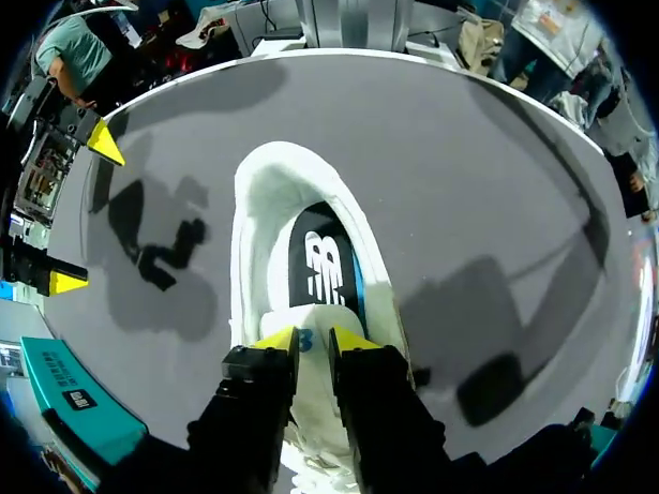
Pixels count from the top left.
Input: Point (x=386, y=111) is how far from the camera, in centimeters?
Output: ~23 cm
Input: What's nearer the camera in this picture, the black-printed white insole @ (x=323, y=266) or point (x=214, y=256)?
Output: the black-printed white insole @ (x=323, y=266)
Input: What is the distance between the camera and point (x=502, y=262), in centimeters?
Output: ~18 cm
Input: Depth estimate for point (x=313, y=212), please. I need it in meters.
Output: ~0.15 m
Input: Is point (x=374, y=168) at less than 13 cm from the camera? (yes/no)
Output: no
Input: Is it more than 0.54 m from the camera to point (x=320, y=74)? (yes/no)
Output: no
